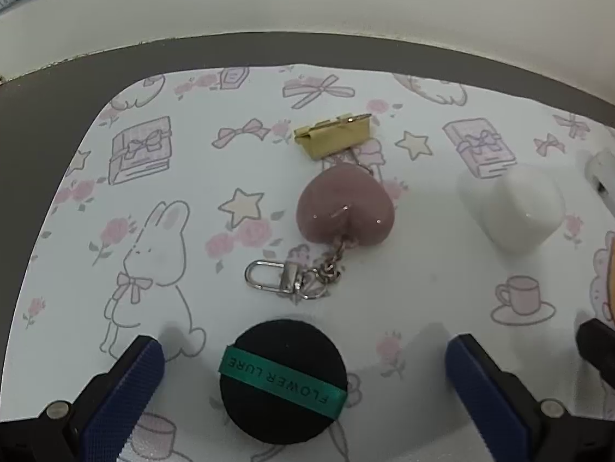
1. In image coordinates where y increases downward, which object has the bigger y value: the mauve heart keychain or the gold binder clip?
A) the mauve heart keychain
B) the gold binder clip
A)
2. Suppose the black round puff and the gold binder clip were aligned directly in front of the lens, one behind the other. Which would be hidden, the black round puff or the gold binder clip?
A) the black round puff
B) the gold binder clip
B)
